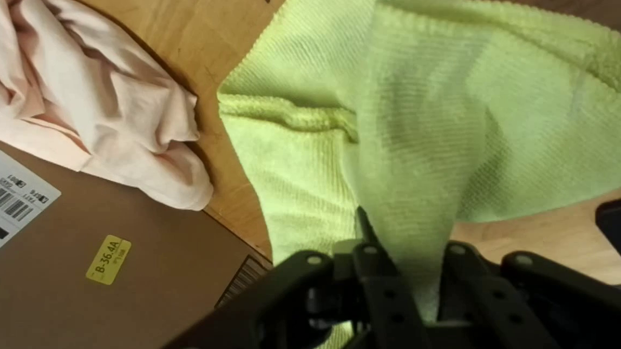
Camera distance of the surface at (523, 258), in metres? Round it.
About 0.12 m
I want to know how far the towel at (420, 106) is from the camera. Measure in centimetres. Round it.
About 14 cm
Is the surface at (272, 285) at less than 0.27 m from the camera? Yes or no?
Yes
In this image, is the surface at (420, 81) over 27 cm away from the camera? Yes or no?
No
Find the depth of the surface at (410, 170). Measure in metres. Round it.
About 0.13 m
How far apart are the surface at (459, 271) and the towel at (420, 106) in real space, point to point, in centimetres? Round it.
About 6 cm
